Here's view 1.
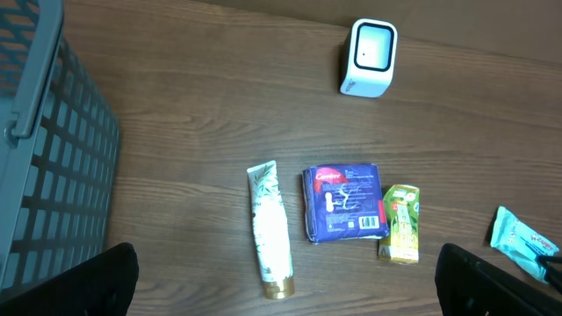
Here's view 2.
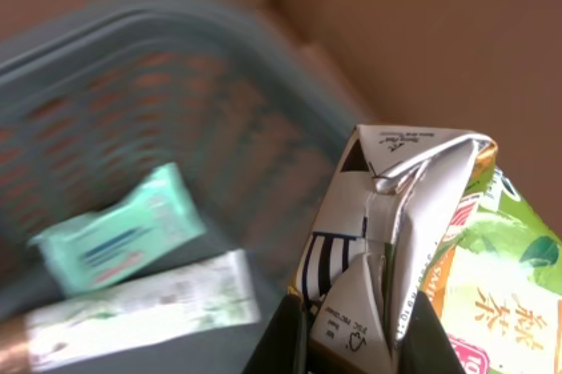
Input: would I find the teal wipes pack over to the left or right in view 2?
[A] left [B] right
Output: [A] left
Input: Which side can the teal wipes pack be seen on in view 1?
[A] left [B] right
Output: [B] right
